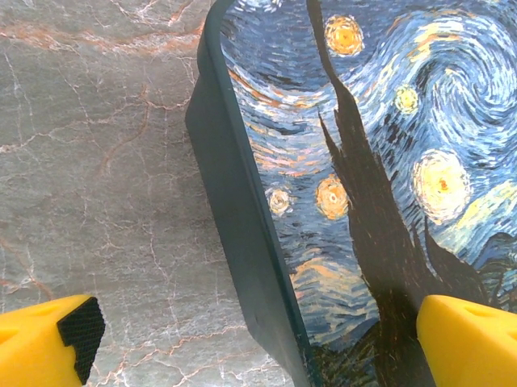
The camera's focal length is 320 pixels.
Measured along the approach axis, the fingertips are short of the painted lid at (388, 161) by 19 millimeters.
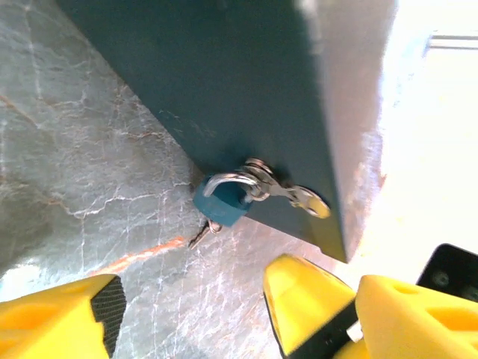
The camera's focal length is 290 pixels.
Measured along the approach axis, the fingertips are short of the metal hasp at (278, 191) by 26 millimeters.
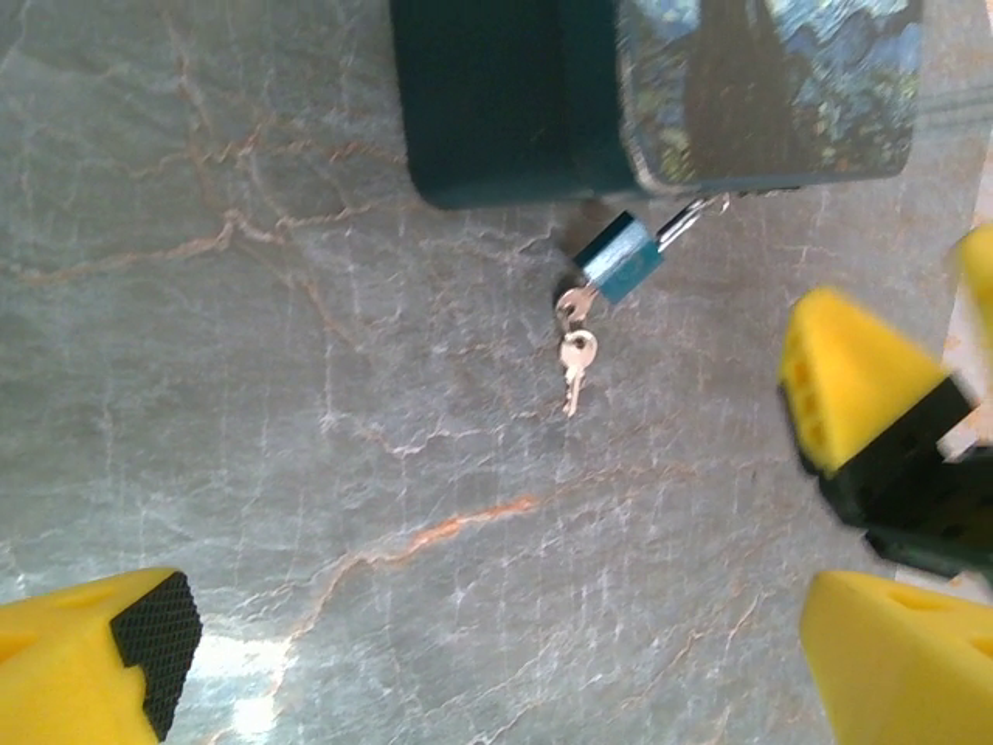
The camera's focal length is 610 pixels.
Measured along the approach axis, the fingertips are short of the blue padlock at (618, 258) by 131 millimeters.
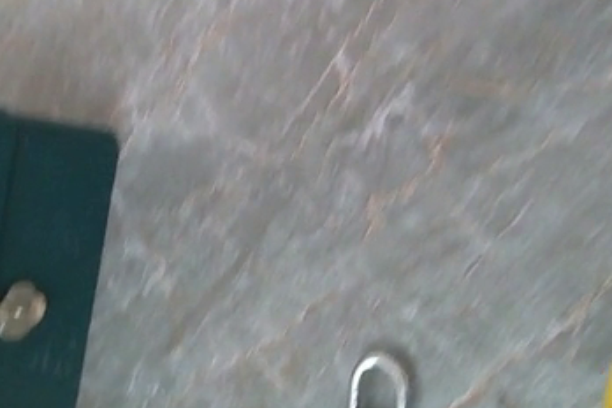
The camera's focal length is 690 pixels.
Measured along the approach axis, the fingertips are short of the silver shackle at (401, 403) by 96 millimeters.
